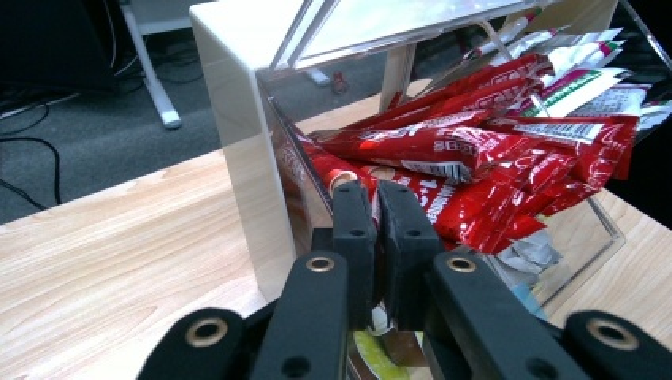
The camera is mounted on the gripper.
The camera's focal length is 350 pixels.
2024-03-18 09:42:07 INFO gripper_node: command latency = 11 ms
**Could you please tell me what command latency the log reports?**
The log reports a command latency of 11 ms.

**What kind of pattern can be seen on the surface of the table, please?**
Wood grain

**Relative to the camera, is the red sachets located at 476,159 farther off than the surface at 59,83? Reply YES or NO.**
NO

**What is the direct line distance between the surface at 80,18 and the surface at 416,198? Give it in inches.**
60.0 inches

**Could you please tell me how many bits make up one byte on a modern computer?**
Eight bits

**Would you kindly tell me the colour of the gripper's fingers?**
Black

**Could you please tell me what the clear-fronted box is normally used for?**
It is normally used for storing small items while keeping them visible and easy to reach.

